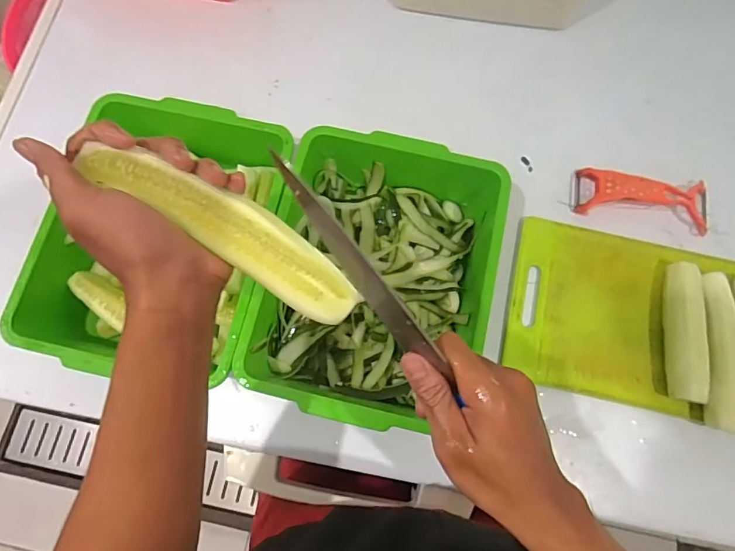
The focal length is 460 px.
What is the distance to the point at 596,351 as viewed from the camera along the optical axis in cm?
54.3

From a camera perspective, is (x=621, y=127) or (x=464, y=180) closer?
(x=464, y=180)

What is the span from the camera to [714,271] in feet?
1.842

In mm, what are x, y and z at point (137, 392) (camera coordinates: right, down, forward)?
(-135, 69, 270)

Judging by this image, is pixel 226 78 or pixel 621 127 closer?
pixel 621 127

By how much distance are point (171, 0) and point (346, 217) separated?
48.1cm

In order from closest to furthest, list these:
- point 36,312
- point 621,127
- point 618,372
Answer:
point 36,312
point 618,372
point 621,127

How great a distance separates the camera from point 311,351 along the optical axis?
0.508 m

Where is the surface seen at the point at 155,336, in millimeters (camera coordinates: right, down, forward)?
(-121, 35, 264)

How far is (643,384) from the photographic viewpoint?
1.773 ft

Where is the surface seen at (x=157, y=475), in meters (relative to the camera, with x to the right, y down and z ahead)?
(-0.127, 0.121, 0.278)

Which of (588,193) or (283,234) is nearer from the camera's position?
(283,234)

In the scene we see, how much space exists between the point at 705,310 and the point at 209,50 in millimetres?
804

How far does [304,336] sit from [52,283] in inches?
10.76

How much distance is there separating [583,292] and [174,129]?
1.828 feet

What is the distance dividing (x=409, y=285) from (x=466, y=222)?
0.107m

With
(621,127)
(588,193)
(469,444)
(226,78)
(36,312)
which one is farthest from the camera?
(226,78)

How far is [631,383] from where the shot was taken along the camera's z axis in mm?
539

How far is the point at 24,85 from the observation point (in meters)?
0.665

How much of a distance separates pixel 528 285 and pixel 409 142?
8.88 inches

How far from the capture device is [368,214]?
22.61 inches

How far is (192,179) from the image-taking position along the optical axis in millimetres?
294

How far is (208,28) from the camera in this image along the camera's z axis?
2.448ft
